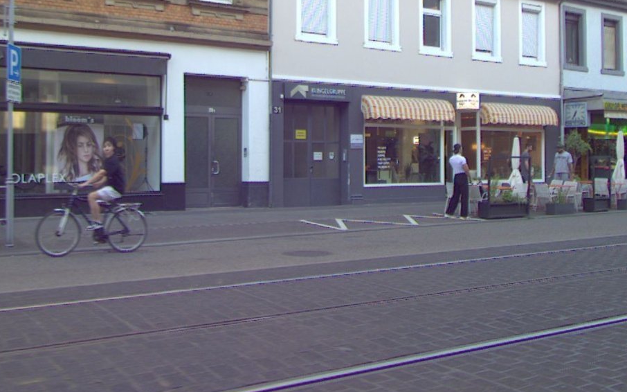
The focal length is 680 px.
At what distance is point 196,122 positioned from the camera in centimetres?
1776

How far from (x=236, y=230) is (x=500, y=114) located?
1286 cm

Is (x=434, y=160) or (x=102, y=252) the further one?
(x=434, y=160)

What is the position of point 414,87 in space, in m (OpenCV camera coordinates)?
(3.13, -3.30, 21.57)

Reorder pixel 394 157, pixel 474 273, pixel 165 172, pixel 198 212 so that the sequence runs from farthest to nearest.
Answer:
pixel 394 157 → pixel 165 172 → pixel 198 212 → pixel 474 273

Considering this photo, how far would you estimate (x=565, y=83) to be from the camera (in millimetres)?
25734

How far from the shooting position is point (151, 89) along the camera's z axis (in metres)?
17.2

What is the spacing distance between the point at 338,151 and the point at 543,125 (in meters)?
9.05

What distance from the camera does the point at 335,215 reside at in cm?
1626

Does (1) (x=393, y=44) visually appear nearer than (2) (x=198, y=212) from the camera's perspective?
No

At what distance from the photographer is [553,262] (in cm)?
887

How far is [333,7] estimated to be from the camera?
19657 mm

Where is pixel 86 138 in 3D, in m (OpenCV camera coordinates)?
(-5.57, -1.35, 16.25)

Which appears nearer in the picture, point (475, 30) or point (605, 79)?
point (475, 30)

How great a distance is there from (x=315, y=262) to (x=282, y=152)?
14908mm

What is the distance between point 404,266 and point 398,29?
1399 centimetres

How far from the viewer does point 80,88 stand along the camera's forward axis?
1947 centimetres

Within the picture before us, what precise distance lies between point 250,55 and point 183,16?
7.08ft

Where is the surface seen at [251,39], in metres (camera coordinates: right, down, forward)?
(-1.68, -4.03, 17.98)

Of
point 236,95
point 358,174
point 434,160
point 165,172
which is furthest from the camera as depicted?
point 434,160

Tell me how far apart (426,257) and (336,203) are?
991 centimetres

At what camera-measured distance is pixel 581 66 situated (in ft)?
86.4

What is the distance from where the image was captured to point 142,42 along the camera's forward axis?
16.4 meters
